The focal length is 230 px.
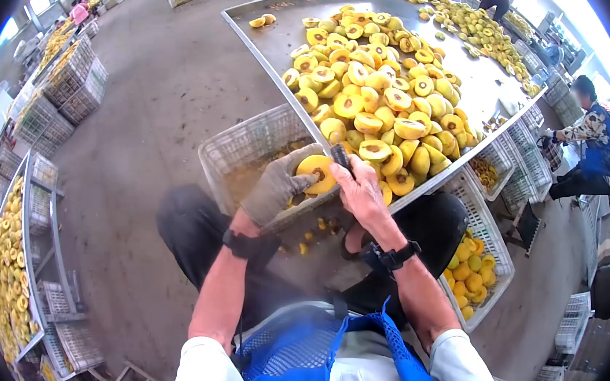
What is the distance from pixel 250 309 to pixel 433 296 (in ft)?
1.160

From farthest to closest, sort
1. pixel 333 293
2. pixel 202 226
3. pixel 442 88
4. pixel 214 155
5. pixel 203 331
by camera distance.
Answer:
pixel 214 155 > pixel 442 88 > pixel 333 293 > pixel 202 226 > pixel 203 331

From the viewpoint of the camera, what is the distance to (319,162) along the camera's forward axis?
1.240ft

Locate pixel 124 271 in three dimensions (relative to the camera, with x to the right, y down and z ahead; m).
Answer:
(-0.856, 0.373, 0.759)

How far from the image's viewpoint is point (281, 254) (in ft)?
2.811

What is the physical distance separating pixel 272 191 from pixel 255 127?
0.499 metres

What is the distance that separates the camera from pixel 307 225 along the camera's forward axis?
34.61 inches

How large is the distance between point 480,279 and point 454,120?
0.609 m

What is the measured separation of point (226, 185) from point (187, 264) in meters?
0.588

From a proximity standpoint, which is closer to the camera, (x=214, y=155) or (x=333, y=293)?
(x=333, y=293)

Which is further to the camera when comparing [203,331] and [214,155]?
[214,155]

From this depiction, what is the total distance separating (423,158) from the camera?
459mm

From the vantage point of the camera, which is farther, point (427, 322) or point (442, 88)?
point (442, 88)

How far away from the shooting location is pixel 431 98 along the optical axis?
51.4 cm

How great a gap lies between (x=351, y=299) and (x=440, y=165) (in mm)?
396

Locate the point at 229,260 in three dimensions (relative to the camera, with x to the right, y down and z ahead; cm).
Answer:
(-11.9, 11.0, 32.9)

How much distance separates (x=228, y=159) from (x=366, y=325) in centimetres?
73.9

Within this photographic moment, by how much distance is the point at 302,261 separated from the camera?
32.59 inches

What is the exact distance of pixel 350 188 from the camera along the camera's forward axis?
356 mm

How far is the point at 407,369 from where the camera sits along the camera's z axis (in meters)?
0.171

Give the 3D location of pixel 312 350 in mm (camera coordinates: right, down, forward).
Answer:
(11, 207, 239)

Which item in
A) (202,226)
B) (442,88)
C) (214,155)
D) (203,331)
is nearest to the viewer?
(203,331)

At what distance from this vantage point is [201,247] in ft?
1.230
